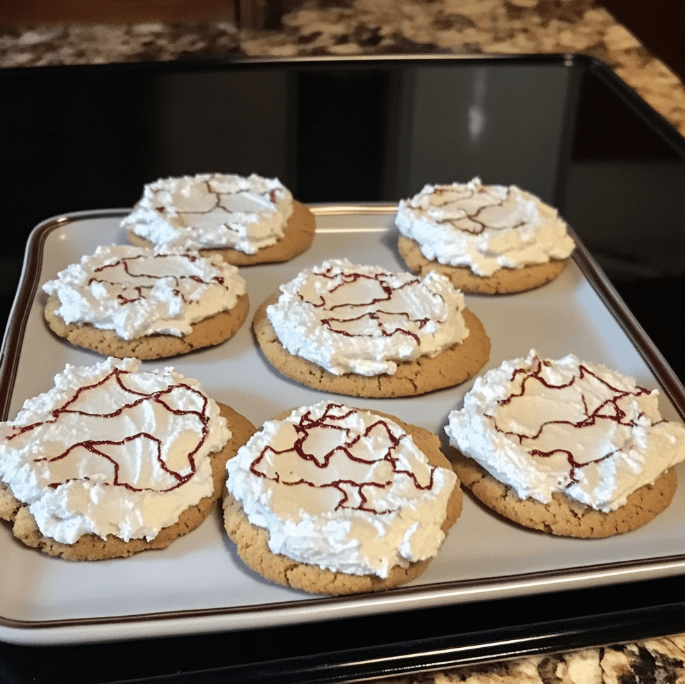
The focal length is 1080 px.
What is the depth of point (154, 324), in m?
0.462
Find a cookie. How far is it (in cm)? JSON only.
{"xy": [315, 572], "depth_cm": 36.9}
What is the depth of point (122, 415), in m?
0.415
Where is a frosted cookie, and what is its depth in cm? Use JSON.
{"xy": [339, 499], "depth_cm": 38.4}
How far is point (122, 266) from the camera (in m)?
0.492
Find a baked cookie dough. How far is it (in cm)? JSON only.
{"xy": [371, 538], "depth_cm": 37.0}
